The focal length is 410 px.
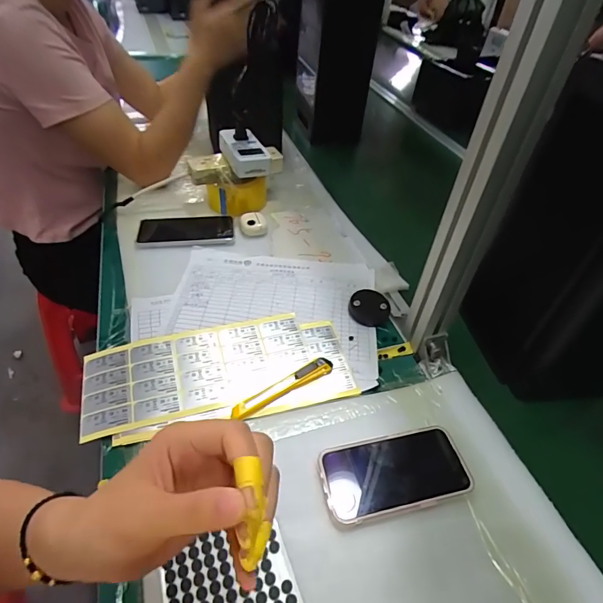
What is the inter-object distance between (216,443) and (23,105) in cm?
74.5

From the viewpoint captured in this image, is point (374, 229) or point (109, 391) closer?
point (109, 391)

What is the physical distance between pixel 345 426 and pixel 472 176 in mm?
295

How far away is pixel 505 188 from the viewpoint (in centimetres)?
39.8

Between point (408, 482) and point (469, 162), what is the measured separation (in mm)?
324

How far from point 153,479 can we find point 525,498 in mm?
396

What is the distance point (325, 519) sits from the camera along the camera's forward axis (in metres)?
0.395

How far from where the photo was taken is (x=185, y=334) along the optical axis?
1.785 ft

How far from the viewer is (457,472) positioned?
0.424 m

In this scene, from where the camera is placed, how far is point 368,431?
459 mm

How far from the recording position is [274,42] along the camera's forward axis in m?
0.705

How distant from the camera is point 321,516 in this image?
39.7 centimetres

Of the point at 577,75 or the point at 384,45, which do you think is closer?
the point at 577,75

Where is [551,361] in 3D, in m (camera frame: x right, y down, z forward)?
(0.294, 0.070, 0.485)

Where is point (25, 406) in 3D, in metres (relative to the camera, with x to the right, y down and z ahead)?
(-0.874, 0.332, 1.306)

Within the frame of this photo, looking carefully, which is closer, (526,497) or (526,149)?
(526,149)

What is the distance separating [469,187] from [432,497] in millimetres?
309

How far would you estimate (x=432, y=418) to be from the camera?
1.557ft

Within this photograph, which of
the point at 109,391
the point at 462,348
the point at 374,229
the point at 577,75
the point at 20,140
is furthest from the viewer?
the point at 374,229

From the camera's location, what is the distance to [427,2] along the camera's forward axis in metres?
2.288

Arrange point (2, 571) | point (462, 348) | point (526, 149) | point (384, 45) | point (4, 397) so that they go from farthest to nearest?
point (384, 45)
point (4, 397)
point (462, 348)
point (526, 149)
point (2, 571)

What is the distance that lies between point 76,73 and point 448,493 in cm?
82.6

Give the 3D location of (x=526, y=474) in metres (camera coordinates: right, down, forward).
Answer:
(0.241, 0.185, 0.441)
